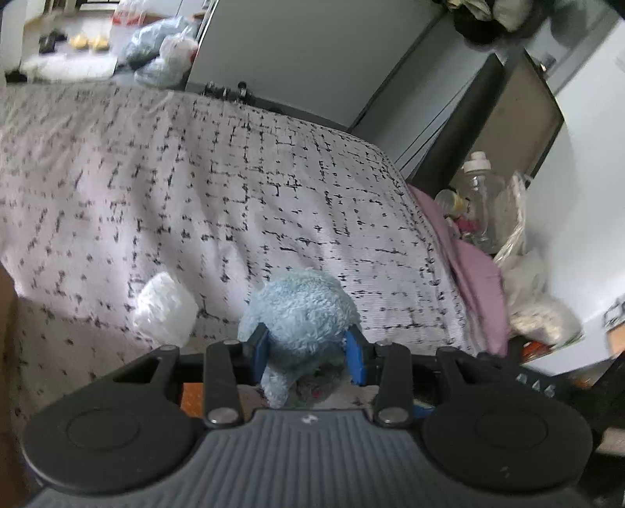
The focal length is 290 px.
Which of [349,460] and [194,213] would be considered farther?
[194,213]

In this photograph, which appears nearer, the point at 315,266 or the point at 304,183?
the point at 315,266

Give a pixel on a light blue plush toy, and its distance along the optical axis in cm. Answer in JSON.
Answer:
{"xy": [303, 313], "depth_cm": 13.9}

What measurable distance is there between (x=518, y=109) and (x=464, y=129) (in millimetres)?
187

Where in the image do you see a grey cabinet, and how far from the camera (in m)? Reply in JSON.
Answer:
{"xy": [313, 51], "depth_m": 1.029}

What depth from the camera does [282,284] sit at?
0.509 ft

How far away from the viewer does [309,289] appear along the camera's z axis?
0.149 metres

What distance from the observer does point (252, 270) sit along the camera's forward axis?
0.249 m

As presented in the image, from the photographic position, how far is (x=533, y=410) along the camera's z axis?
0.050 meters

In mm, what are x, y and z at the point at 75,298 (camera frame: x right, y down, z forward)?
(-168, 26, 159)

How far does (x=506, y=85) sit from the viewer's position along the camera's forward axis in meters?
0.411

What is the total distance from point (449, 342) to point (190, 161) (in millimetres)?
360

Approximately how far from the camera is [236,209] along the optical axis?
28.1 cm

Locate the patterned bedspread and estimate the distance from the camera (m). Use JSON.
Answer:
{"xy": [234, 188], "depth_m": 0.295}

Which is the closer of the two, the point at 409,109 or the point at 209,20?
the point at 209,20

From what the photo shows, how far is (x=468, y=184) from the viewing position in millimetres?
521

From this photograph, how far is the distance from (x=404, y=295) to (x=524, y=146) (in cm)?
62.1

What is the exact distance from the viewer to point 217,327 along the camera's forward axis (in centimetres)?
20.8

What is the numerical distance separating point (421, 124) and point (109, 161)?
111.1 centimetres

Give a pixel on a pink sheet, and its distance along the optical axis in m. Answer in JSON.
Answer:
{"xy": [469, 266], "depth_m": 0.437}

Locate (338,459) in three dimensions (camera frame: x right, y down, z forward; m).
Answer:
(0.006, 0.038, 0.047)
